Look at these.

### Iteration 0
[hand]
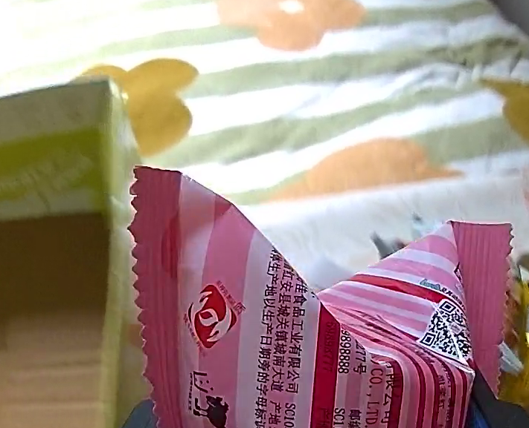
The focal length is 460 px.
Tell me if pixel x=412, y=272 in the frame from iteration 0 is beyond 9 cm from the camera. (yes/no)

Yes.


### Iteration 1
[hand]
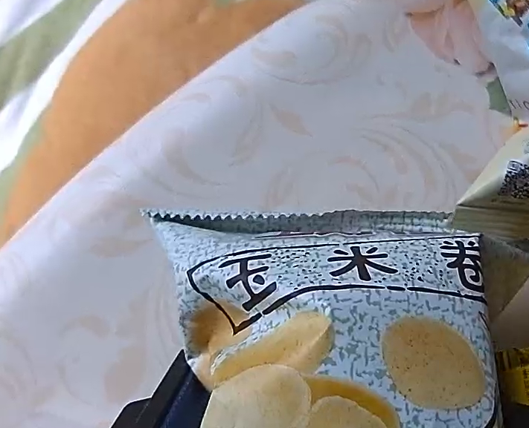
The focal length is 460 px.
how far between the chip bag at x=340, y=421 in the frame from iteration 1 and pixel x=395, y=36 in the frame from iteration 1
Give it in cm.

~15.1 cm

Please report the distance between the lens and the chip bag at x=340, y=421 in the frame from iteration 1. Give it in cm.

The camera is 7.2 cm from the chip bag at x=340, y=421 in the frame from iteration 1.

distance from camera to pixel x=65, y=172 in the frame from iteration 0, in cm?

Roughly 33.4 cm from the viewpoint.

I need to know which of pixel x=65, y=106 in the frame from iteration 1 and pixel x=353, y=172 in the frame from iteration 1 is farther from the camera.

Pixel x=65, y=106 in the frame from iteration 1 sits farther back.

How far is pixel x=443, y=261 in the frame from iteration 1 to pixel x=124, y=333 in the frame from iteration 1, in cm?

Around 10.4 cm, point to point.

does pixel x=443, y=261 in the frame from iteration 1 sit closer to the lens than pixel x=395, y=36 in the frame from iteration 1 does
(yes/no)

Yes.

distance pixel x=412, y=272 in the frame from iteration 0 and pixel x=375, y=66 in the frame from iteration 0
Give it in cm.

Approximately 72.7 cm.

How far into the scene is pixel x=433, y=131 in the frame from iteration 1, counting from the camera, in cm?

About 16.1 cm from the camera.

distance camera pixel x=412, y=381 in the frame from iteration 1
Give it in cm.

7.6 cm from the camera.

